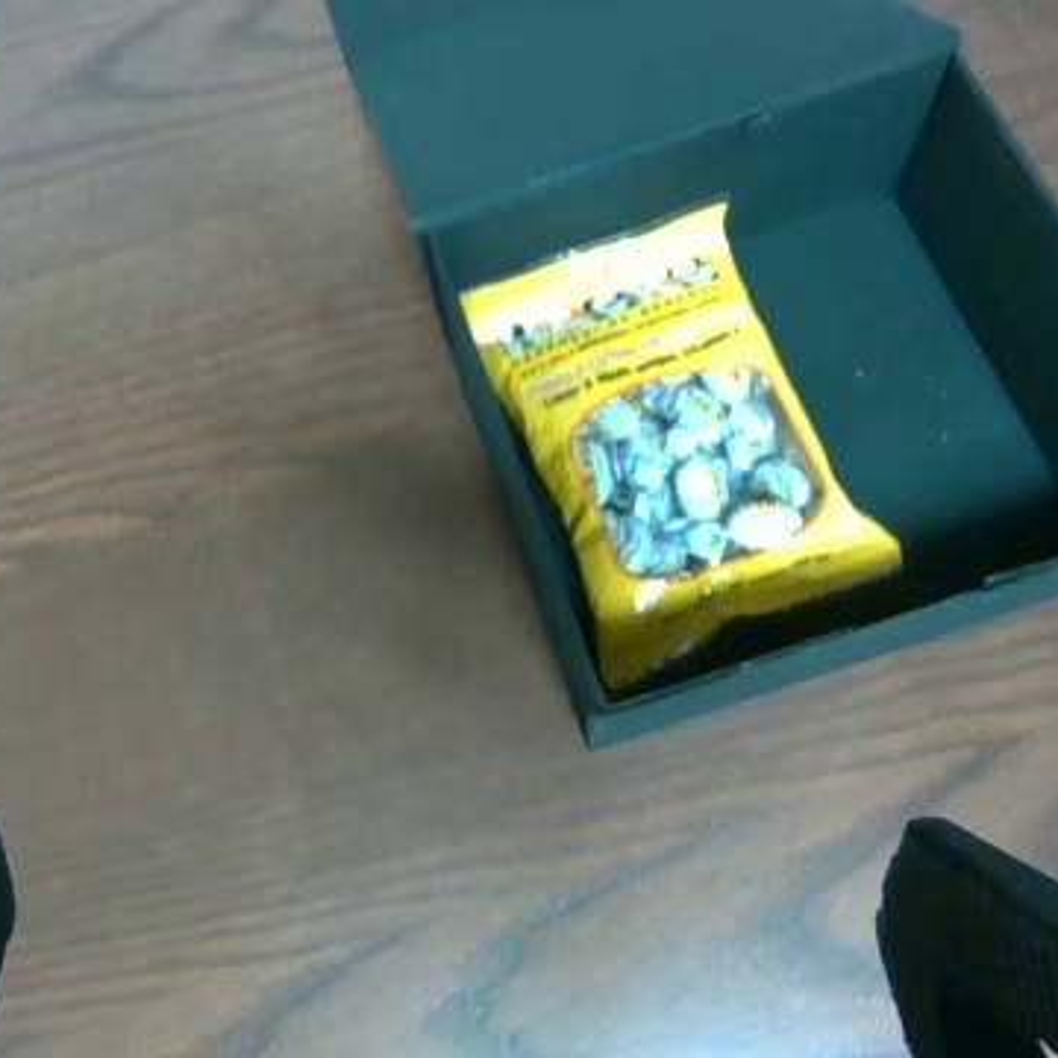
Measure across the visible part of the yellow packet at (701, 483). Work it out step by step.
Real size ≈ 15.4 cm
Edge pixels: (610, 243), (751, 614)
Size in pixels = sqrt((751 - 610)^2 + (614 - 243)^2) = 397 px
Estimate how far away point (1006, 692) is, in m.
0.33
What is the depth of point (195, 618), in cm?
38.9
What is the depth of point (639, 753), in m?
0.35
